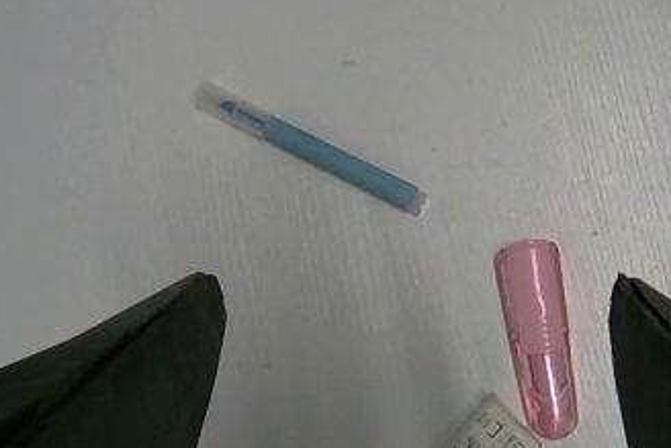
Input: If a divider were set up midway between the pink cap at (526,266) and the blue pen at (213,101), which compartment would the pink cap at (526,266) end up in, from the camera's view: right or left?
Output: right
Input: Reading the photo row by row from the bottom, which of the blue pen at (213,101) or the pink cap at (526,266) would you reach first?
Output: the pink cap
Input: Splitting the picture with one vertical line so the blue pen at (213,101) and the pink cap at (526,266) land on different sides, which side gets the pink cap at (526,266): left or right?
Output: right
